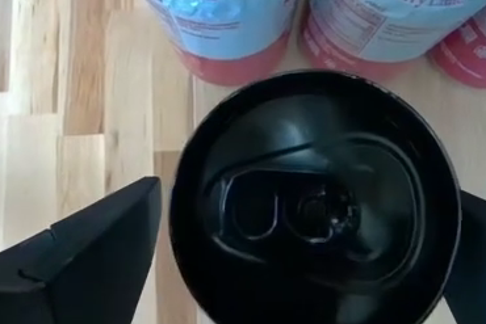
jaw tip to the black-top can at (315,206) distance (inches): 1.2
